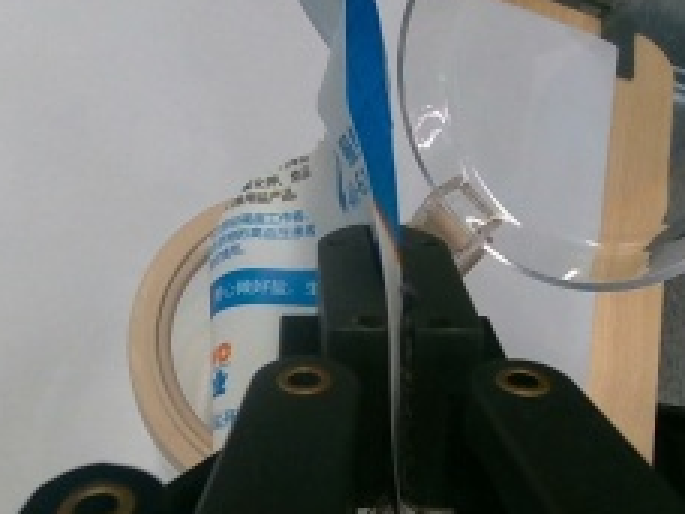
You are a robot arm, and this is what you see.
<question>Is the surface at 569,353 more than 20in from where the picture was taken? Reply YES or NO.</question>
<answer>NO</answer>
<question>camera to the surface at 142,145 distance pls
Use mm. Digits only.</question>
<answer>272</answer>
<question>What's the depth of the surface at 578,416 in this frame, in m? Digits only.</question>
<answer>0.072</answer>
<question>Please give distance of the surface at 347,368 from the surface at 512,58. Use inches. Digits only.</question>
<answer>11.3</answer>
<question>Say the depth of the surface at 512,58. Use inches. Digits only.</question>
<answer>13.1</answer>
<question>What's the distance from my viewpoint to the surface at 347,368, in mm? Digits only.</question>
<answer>81</answer>
